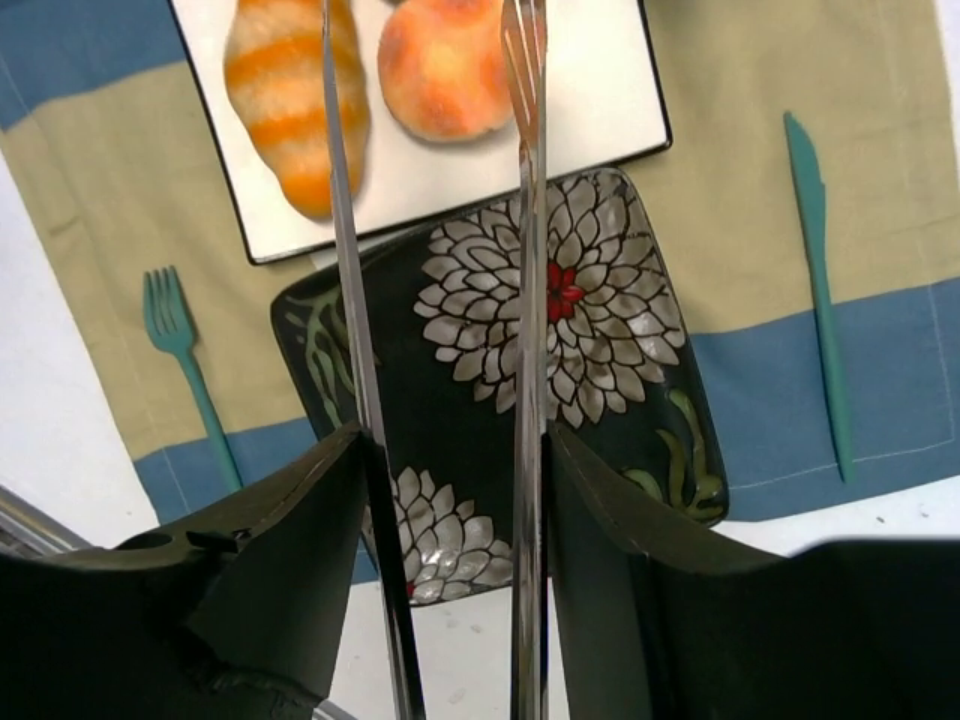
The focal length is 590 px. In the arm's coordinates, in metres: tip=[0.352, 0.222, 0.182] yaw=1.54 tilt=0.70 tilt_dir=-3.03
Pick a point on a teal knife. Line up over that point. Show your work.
Teal knife: at (818, 287)
Going straight down, the gripper lands at: (506, 341)
Offset right in the picture ~ 0.154 m
Offset up in the picture ~ 0.031 m
Picture right, in the arm's axes = (cos(yaw), sin(yaw)) = (cos(1.54), sin(1.54)) = (0.031, 1.000)
Picture up, in the arm's axes = (-sin(yaw), cos(yaw)) = (-1.000, 0.031)
Move = offset right * picture right + offset up * picture up = 0.154 * (0.031, 1.000) + 0.031 * (-1.000, 0.031) = (-0.026, 0.155) m
Goal = tip + move = (0.352, 0.222) + (-0.026, 0.155) = (0.326, 0.377) m
Length of the move = sqrt((-0.026)**2 + 0.155**2) = 0.157 m
Lined up to begin with (within 0.02 m)? 0.157 >= 0.02, so no
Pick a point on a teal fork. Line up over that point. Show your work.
Teal fork: at (188, 362)
Going straight down, the gripper lands at: (506, 341)
Offset right in the picture ~ -0.181 m
Offset up in the picture ~ -0.017 m
Picture right, in the arm's axes = (cos(yaw), sin(yaw)) = (cos(1.54), sin(1.54)) = (0.031, 1.000)
Picture up, in the arm's axes = (-sin(yaw), cos(yaw)) = (-1.000, 0.031)
Move = offset right * picture right + offset up * picture up = -0.181 * (0.031, 1.000) + (-0.017) * (-1.000, 0.031) = (0.011, -0.182) m
Goal = tip + move = (0.352, 0.222) + (0.011, -0.182) = (0.363, 0.040) m
Length of the move = sqrt(0.011**2 + (-0.182)**2) = 0.182 m
Lined up to begin with (within 0.02 m)? 0.182 >= 0.02, so no
